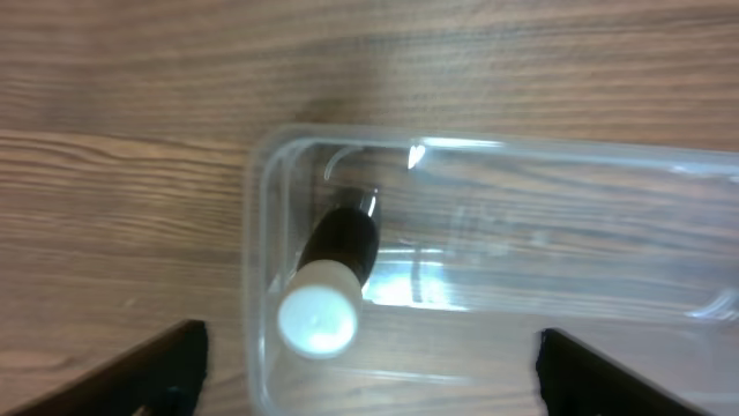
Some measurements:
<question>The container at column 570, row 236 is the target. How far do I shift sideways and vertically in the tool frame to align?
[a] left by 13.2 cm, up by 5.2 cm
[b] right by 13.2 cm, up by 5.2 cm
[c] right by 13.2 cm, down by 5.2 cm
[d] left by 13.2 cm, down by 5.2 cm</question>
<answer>[c] right by 13.2 cm, down by 5.2 cm</answer>
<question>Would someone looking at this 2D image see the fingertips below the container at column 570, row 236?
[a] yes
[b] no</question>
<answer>[a] yes</answer>
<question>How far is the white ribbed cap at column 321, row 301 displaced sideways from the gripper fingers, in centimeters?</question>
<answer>Left by 1.6 cm.</answer>
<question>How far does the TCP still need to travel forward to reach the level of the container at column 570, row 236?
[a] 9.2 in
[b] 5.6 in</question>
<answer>[b] 5.6 in</answer>
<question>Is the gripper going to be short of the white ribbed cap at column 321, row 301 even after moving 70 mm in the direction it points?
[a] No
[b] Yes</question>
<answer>[a] No</answer>
